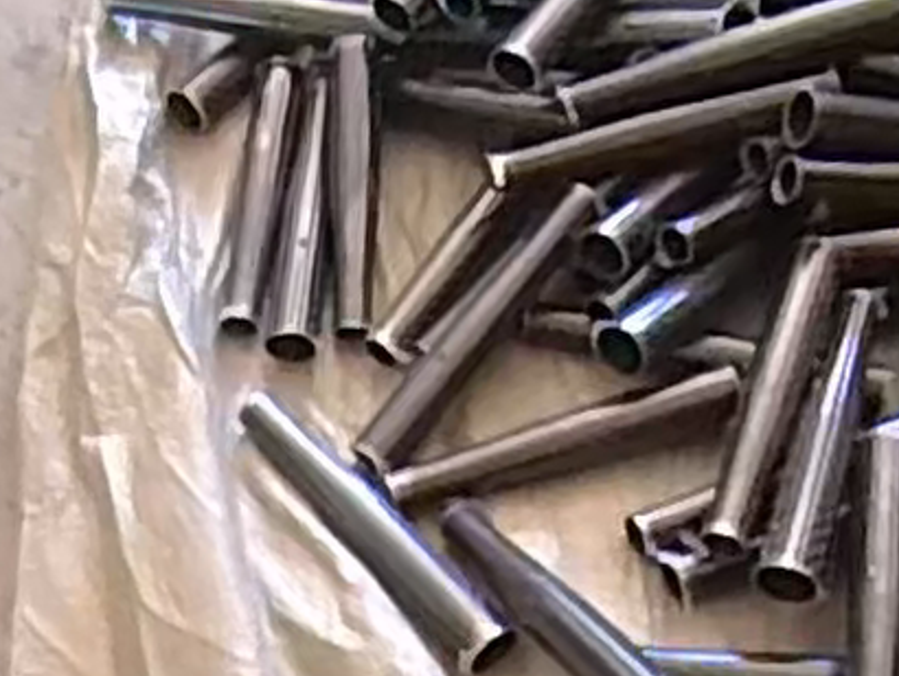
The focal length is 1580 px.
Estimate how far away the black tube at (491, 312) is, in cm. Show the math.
Edges: (585, 185), (367, 467)
Actual size ≈ 15.0 cm
Size in pixels = √((585 - 367)² + (467 - 185)²) = 356 px
Depth = focal length · actual size / size in pixels = 1580 · 15.0 / 356 = 66.6 cm
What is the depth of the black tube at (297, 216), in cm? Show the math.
Edges: (313, 74), (288, 361)
Actual size ≈ 13.1 cm
Size in pixels = √((313 - 288)² + (361 - 74)²) = 288 px
Depth = focal length · actual size / size in pixels = 1580 · 13.1 / 288 = 71.9 cm
